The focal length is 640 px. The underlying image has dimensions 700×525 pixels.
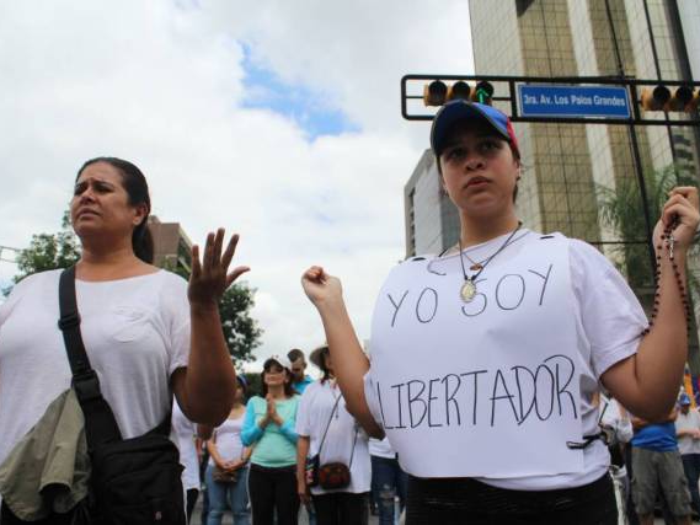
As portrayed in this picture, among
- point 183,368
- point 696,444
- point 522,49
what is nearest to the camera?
point 183,368

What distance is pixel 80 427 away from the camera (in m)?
1.74

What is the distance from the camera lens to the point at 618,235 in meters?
24.6

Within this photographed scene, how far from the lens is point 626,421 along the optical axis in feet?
20.3

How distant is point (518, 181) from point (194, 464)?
137 inches

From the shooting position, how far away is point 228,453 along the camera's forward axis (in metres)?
7.05

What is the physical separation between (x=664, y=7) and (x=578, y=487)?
35948 millimetres

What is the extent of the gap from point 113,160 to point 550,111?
8.47 meters

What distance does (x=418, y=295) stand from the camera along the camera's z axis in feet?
5.68

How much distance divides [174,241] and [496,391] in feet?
224

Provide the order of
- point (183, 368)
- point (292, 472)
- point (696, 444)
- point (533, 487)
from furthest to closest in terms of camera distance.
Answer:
1. point (696, 444)
2. point (292, 472)
3. point (183, 368)
4. point (533, 487)

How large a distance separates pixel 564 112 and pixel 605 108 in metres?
0.72

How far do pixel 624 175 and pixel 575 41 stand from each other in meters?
11.3

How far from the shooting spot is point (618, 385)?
1.49 m

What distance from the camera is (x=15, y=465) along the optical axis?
65.2 inches

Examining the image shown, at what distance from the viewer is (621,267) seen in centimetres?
2393

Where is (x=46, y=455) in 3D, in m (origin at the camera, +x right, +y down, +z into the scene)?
(-0.79, 0.50, 1.68)

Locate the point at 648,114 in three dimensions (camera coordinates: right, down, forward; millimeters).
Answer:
(14358, -7089, 30983)

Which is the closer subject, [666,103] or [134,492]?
[134,492]

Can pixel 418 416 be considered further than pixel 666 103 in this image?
No

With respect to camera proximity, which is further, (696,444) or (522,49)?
(522,49)

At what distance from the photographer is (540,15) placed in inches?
1920

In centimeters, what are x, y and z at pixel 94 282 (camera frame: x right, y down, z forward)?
(-85, 7, 213)
